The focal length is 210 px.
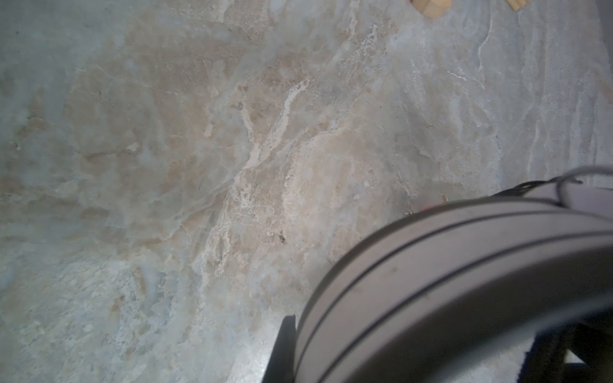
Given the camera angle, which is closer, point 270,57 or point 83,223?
point 83,223

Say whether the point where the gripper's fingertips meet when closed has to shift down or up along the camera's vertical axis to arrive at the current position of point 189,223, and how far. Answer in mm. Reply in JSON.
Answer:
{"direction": "up", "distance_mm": 37}

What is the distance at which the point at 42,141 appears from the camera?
5.69 inches

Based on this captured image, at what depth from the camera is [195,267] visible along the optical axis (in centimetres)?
16.6

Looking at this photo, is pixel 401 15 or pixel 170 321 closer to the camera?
pixel 170 321

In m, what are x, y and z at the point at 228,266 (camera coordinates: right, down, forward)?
(-0.054, 0.047, 0.172)

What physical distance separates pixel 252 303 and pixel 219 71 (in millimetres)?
179

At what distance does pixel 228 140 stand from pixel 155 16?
99 millimetres

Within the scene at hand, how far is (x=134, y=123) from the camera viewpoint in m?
0.16

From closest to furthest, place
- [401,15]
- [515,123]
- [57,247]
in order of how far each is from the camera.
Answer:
[57,247]
[401,15]
[515,123]

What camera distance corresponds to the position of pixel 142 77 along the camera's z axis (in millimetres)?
160

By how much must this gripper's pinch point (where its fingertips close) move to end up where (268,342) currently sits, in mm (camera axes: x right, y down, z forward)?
(-22, 57, 85)

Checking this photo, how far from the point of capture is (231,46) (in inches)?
6.91

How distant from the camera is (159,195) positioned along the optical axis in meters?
0.16

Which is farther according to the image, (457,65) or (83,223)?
(457,65)

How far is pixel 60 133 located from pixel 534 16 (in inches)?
19.57

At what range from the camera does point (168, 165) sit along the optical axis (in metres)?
0.16

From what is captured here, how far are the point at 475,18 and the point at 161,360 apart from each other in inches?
17.13

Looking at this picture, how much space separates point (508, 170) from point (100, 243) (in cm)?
40.4

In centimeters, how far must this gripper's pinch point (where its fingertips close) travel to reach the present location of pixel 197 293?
10.6

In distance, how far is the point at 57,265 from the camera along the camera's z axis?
0.477 ft

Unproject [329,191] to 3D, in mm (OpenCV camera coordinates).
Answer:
(30, -10, 194)

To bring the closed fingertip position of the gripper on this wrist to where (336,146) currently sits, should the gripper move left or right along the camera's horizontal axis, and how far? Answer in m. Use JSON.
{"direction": "right", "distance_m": 0.037}

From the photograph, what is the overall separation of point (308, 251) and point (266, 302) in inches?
2.07

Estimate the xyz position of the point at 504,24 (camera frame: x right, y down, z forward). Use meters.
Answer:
(0.244, -0.196, 0.251)

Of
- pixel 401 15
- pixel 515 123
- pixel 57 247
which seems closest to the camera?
pixel 57 247

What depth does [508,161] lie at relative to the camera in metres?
0.25
